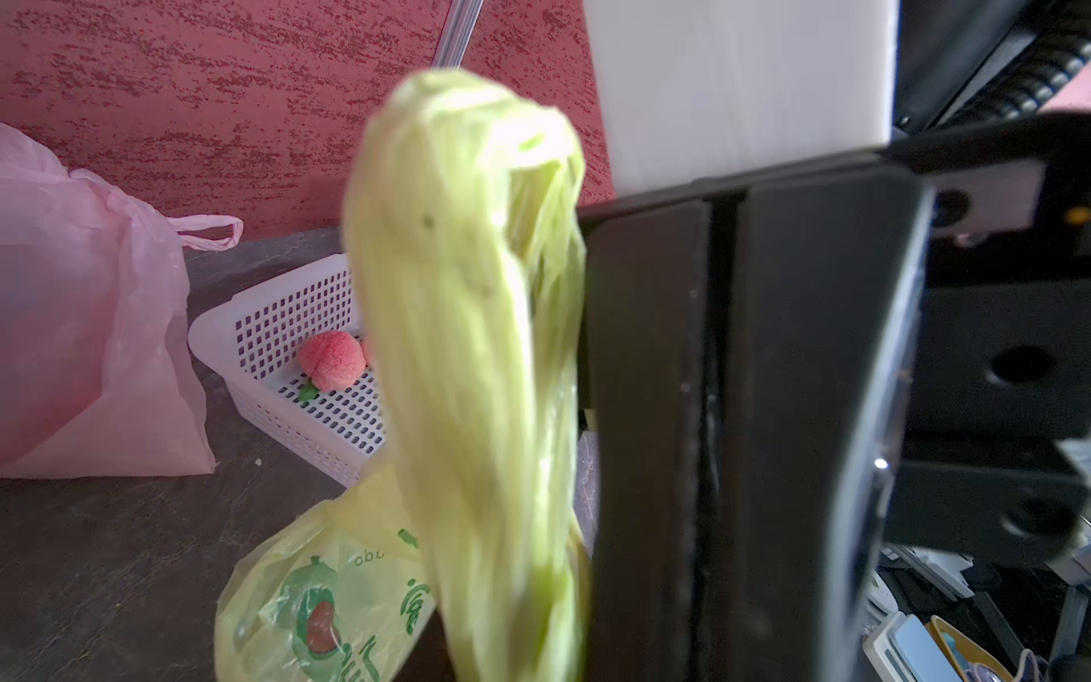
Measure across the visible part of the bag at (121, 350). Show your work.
Actual span ≈ 19.5 cm
Opposite edges: (121, 191), (121, 475)
Apparent span = 475 − 191 = 284 px
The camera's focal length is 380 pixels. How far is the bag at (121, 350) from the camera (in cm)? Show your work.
Distance from the camera = focal length × actual span / apparent span = 380 × 19.5 / 284 = 26.1 cm
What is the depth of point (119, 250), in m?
0.277
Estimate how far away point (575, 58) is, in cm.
62.8
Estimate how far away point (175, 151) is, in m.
0.428
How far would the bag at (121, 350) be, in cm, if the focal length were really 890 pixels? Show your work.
Distance from the camera = focal length × actual span / apparent span = 890 × 19.5 / 284 = 61.1 cm
